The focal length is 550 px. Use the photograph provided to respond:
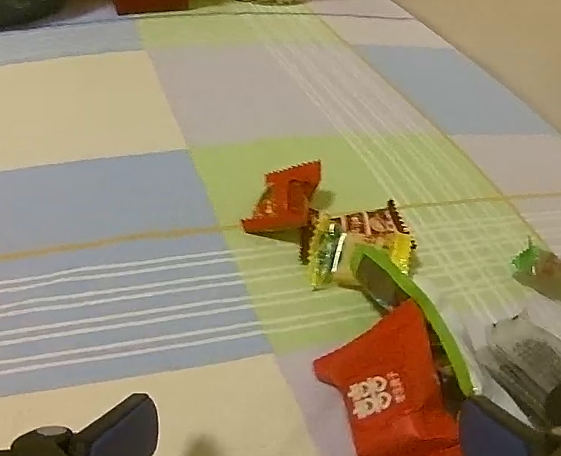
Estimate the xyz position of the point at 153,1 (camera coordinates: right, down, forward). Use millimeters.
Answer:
(-116, -208, 468)

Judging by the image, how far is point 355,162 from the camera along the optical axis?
0.329 meters

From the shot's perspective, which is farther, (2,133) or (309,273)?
(2,133)

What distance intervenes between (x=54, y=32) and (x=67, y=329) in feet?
1.055

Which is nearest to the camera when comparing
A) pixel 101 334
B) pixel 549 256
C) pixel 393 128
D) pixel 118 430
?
pixel 118 430

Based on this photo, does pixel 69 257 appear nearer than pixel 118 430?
No

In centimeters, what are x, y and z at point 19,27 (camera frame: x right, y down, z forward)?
(-23.4, -18.3, 43.6)

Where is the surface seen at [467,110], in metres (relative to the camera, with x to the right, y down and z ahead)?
(0.144, -0.093, 0.409)

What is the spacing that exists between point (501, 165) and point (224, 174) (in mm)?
187

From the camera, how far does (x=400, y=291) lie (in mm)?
212

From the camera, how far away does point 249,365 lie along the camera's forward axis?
0.698 feet

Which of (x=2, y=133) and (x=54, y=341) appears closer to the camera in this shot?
(x=54, y=341)

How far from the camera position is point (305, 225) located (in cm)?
26.6

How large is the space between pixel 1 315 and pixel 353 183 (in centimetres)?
19.9

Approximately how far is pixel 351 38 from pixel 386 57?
4.3cm

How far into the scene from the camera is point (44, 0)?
17.03 inches

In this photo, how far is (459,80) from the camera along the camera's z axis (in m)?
0.451

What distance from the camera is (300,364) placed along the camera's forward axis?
8.52 inches

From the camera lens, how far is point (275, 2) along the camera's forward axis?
52.4 centimetres

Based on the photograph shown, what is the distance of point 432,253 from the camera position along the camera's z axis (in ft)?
0.910

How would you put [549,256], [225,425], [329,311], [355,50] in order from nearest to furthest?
[225,425] → [329,311] → [549,256] → [355,50]

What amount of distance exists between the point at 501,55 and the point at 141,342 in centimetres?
41.3

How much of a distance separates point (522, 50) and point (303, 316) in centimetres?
34.7
